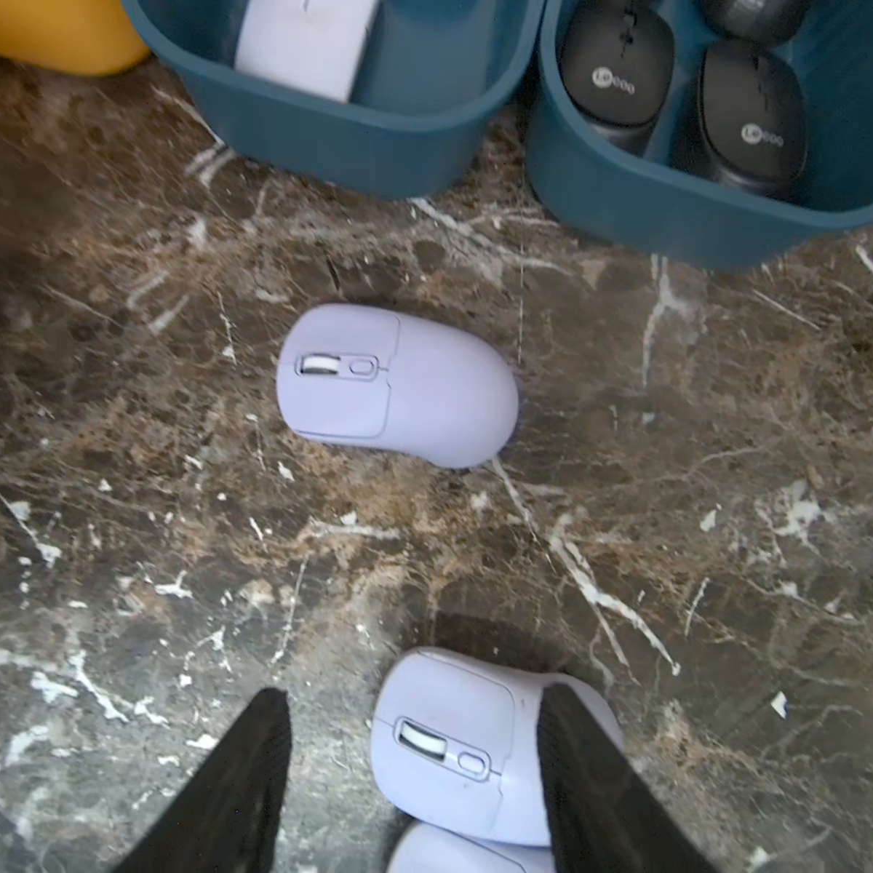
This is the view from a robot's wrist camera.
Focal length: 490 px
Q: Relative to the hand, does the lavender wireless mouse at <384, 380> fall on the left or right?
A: left
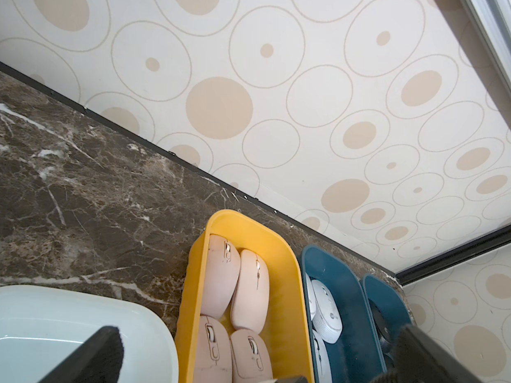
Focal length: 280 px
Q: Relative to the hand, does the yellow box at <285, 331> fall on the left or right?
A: right
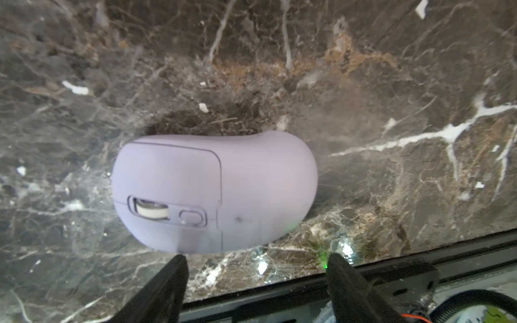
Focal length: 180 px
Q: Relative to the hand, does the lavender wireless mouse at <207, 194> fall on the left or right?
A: left
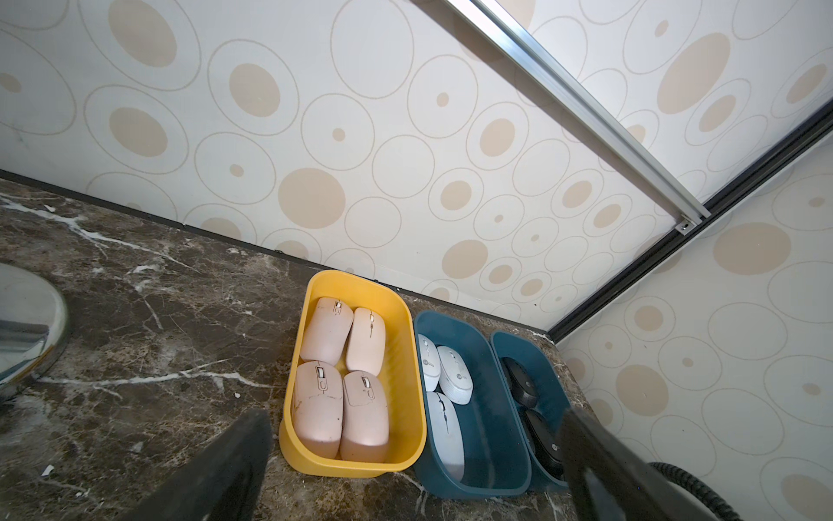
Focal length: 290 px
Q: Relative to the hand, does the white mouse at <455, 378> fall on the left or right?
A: right
